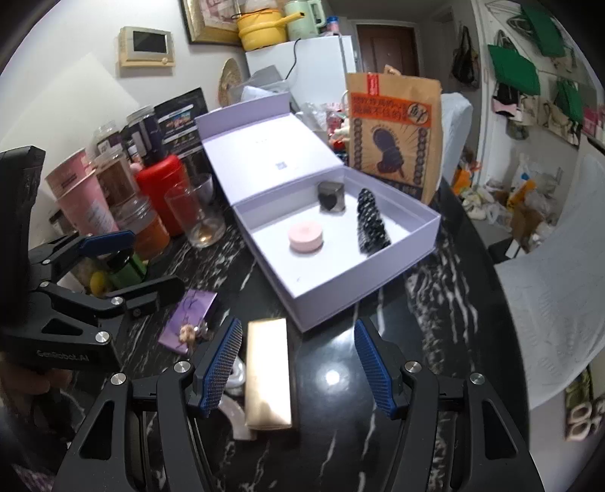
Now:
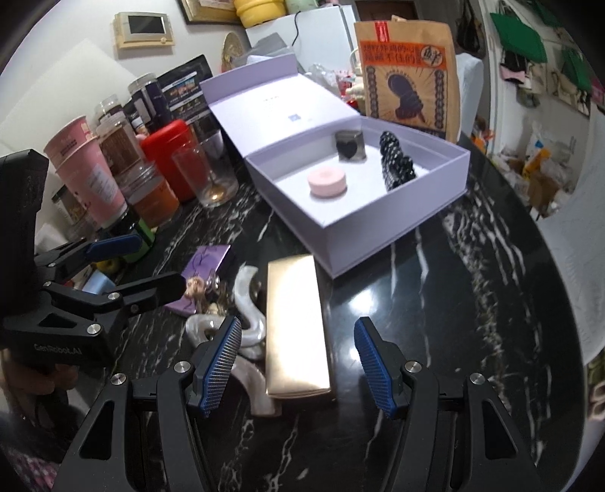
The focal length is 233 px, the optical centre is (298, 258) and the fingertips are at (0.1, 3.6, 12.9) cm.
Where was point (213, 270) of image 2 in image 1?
[202, 318]
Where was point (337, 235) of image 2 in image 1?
[307, 301]
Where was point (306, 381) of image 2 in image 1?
[275, 417]
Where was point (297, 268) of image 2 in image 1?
[272, 328]
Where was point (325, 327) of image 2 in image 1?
[292, 376]
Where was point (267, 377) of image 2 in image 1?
[246, 413]
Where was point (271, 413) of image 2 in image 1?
[249, 438]
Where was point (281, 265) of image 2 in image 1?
[259, 325]
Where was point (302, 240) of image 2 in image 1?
[279, 295]
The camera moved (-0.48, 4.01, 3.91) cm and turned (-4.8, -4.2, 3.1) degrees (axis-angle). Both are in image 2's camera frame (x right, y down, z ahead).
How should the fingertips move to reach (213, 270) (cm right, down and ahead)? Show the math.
Match in image 1: (202, 318)
Lens distortion: too large to triangulate
Depth ≈ 21.2 cm
Right of the camera ≈ -8.0 cm
Down from the camera ≈ 1.2 cm
From the fingertips = (right, down, depth) − fingertips = (-8.0, 1.2, 21.2) − (0.1, 3.6, 12.9) = (-8.1, -2.4, 8.3) cm
Between the fingers? no
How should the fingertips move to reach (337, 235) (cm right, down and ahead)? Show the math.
Match in image 1: (307, 301)
Lens distortion: small
Without the rotation = (307, 301) rotated by (4.8, 4.2, -3.1) degrees = (326, 280)
Disparity in y = 280 − 235 = 45 px
Pixels from centre = 280 − 258 = 22 px
Depth = (focal length × move down − pixels from centre × move ahead) / disparity = (233 × 4.01 − 22 × 3.91) / 45 = (934.33 − 86.02) / 45 = 848.31 / 45 = 18.9 cm
Right of the camera = (x − centre x) × depth / focal length = (337 − 298) × 18.9 / 233 = 3.2 cm
Down from the camera = (y − centre y) × depth / focal length = (235 − 258) × 18.9 / 233 = -1.9 cm
From the fingertips = (right, down, depth) − fingertips = (3.2, -1.9, 18.9) − (0.1, 3.6, 12.9) = (3.1, -5.5, 6.0) cm
Between the fingers? no
